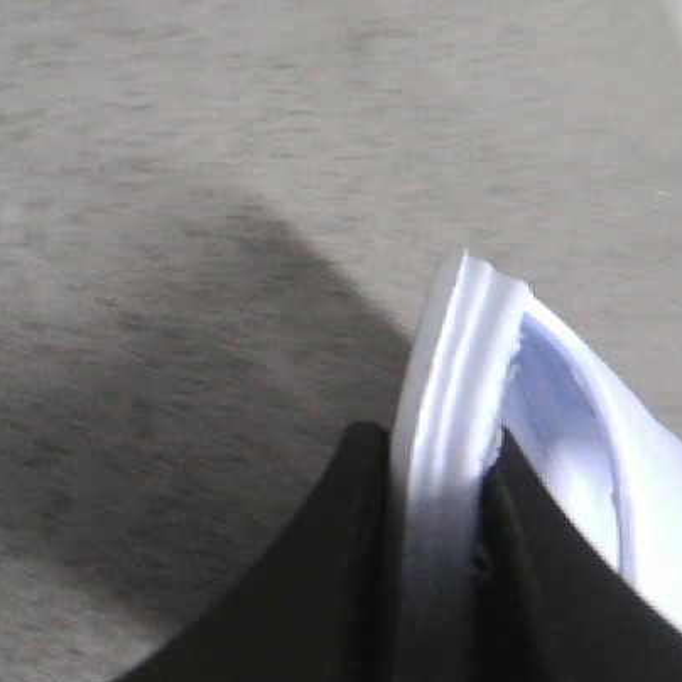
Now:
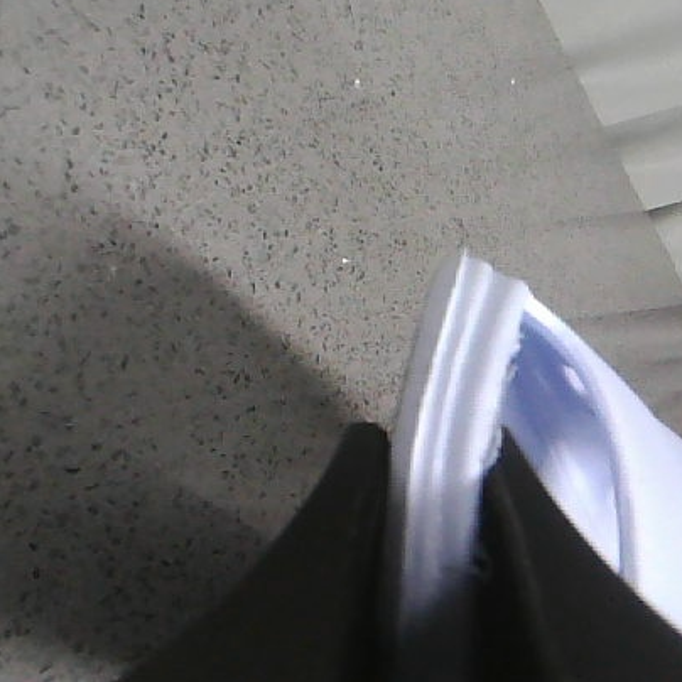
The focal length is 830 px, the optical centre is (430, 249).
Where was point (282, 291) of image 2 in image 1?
hidden
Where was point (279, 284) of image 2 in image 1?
hidden
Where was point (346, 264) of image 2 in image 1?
hidden
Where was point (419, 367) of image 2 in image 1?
moved
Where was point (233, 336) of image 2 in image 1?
hidden
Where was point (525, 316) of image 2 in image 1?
moved
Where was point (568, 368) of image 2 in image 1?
moved
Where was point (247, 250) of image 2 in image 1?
hidden
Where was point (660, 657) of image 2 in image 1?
on the gripper
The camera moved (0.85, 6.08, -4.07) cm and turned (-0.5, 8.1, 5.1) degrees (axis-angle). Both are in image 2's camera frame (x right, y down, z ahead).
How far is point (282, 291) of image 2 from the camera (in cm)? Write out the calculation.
Match in image 1: hidden, so can't triangulate
Depth by eye ≈ 28.0 cm
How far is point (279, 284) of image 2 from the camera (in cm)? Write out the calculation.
Match in image 1: hidden, so can't triangulate
Depth by eye ≈ 27.9 cm
